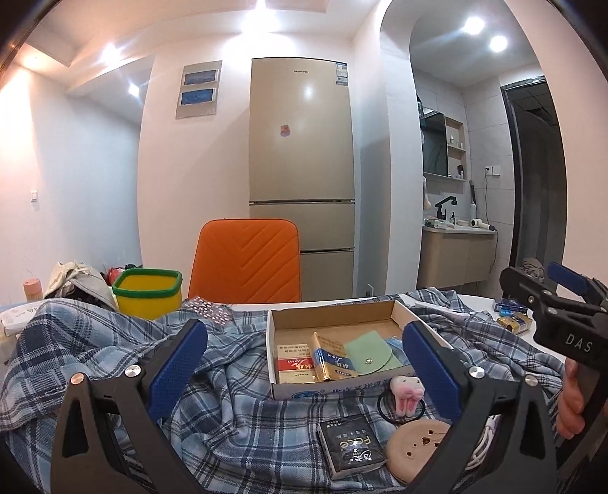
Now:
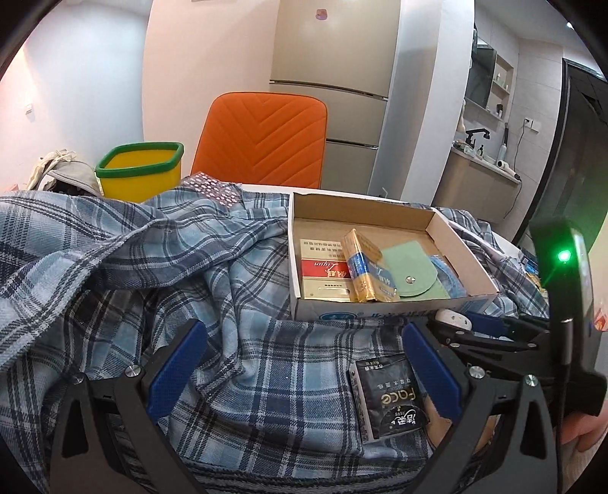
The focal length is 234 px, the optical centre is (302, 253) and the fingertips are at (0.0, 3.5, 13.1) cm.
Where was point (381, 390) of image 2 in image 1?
[339, 438]
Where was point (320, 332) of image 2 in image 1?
[294, 407]
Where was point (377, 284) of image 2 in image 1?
[333, 369]
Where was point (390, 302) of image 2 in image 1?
[344, 379]
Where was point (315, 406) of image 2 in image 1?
[291, 454]
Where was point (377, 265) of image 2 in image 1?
[336, 355]
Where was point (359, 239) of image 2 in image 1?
[320, 339]
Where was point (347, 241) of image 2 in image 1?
[311, 342]
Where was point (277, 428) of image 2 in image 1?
[261, 466]
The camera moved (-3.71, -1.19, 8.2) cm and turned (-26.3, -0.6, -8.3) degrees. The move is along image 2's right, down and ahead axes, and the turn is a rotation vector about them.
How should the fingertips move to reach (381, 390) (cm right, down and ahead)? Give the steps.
Same point in image 1: (339, 438)
Lens distortion: too large to triangulate
Estimated depth ≈ 13.4 cm
Right of the camera ≈ 5.4 cm
Down from the camera ≈ 9.4 cm
Offset = (right, down, depth) − fingertips = (5.4, 9.4, 13.4) − (0.0, 3.5, 13.1) = (5.4, 5.9, 0.3) cm
If I closed now, would that point be between the fingertips? no
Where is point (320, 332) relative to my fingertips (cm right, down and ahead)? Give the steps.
Same point in image 1: (294, 407)
Lens distortion: too large to triangulate
Estimated depth ≈ 17.9 cm
Right of the camera ≈ 1.4 cm
Down from the camera ≈ 6.3 cm
Offset = (right, down, depth) − fingertips = (1.4, 6.3, 17.9) − (0.0, 3.5, 13.1) = (1.4, 2.8, 4.8) cm
If I closed now, would that point be between the fingertips? no
